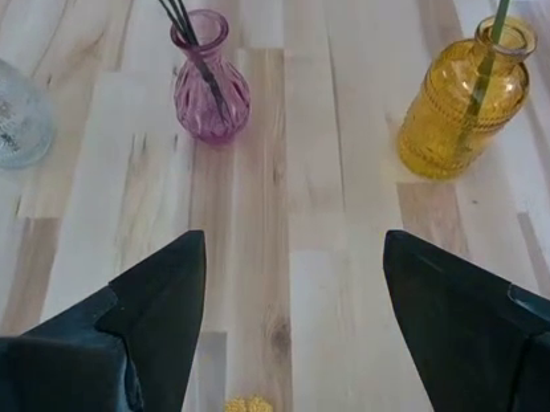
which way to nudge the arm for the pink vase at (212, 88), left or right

left

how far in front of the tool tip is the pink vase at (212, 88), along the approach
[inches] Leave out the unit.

8.6

